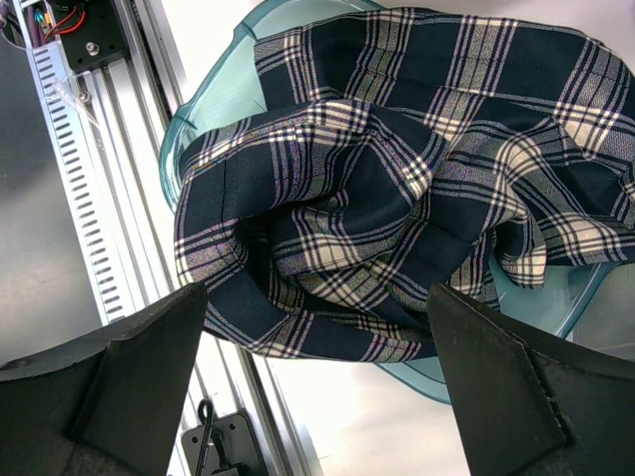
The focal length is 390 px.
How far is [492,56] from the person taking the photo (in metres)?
0.285

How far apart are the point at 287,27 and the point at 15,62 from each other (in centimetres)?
35.1

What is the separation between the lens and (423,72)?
31.7 centimetres

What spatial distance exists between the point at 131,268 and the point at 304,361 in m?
0.207

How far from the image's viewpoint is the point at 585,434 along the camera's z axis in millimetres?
62

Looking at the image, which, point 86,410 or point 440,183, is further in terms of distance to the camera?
point 440,183

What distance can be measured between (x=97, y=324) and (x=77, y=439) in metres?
0.392

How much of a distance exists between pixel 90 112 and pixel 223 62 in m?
0.204

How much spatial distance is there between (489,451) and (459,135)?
245mm

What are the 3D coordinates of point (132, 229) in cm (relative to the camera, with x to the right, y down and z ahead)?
(-20.0, -1.0, 42.1)

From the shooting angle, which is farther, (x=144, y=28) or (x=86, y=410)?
(x=144, y=28)

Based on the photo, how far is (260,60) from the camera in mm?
313

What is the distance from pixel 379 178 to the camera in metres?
0.263

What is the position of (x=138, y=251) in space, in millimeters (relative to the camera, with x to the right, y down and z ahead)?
(-191, 15, 417)

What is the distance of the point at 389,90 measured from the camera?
1.097 ft

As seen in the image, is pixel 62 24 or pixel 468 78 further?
pixel 62 24

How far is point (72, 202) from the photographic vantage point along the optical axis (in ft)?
1.418

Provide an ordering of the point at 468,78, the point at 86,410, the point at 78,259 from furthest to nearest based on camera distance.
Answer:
the point at 78,259 > the point at 468,78 > the point at 86,410

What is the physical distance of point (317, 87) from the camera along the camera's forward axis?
0.992ft

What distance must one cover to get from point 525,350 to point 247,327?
0.605ft

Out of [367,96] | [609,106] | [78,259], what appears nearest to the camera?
[609,106]

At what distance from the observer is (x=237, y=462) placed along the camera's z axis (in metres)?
0.372

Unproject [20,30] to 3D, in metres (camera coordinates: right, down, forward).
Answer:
(-0.355, -0.249, 0.469)
